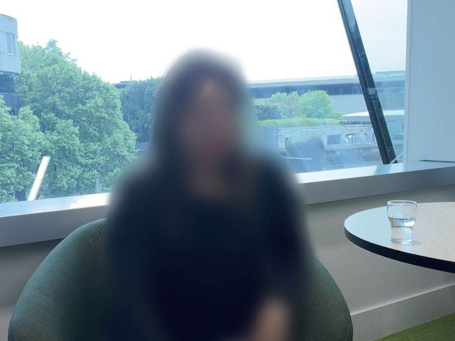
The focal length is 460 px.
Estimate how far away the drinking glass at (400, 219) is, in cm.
131.8
